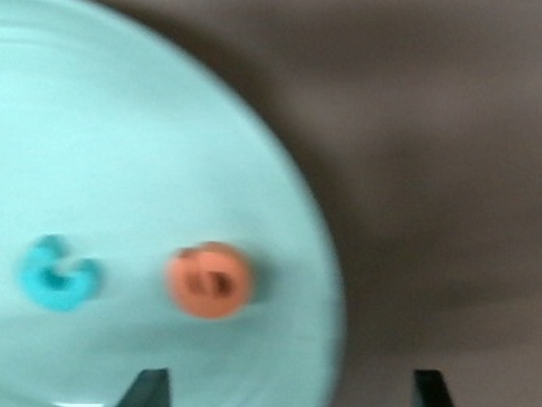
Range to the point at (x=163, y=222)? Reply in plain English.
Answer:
In this image, the depth of the point at (x=163, y=222) is roughly 19.5 cm.
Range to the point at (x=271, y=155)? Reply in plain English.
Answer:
In this image, the depth of the point at (x=271, y=155) is roughly 15.7 cm.
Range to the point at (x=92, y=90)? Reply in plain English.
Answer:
In this image, the depth of the point at (x=92, y=90) is roughly 18.0 cm.
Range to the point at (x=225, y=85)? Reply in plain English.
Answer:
In this image, the depth of the point at (x=225, y=85) is roughly 18.0 cm.
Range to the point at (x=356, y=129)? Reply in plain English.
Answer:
In this image, the depth of the point at (x=356, y=129) is roughly 18.0 cm.
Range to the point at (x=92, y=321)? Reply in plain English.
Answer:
In this image, the depth of the point at (x=92, y=321) is roughly 21.4 cm.
